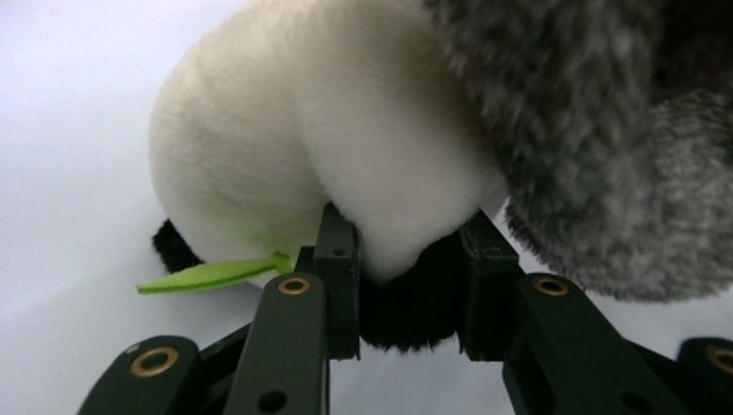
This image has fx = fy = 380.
How far away does the surface at (298, 275) sit from the point where this was shot in mm? Answer in JSON.

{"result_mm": 74}

I'm wondering how far the surface at (343, 130) is from the surface at (393, 159). In mm, please. Answer in JSON.

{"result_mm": 13}

Camera-to-surface at (469, 163) range in mm? Answer in JSON.

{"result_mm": 83}

Roughly how far is the surface at (194, 161) from the surface at (298, 275) in the actual scene in mm? Answer in JSON.

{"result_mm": 47}

What's the range from the camera to the surface at (343, 130) in mm? Answer in JSON.

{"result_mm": 81}

From where this photo was taken, how far away is the surface at (194, 161) in mm? Answer in JSON.

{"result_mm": 97}

how far away is the surface at (393, 159) from the camera in this shot
In mm, please. Answer in JSON.

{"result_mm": 82}

Can you tell if the surface at (479, 251) is more than 50 mm away from the camera? Answer in JSON.

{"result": true}

